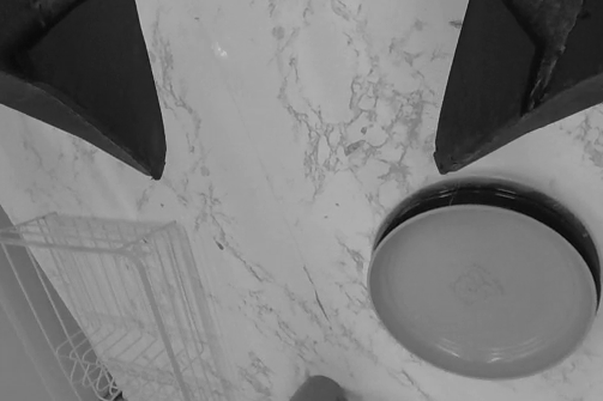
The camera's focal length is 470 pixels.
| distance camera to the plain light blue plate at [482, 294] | 0.461 meters |
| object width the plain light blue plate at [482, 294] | 0.198 meters |
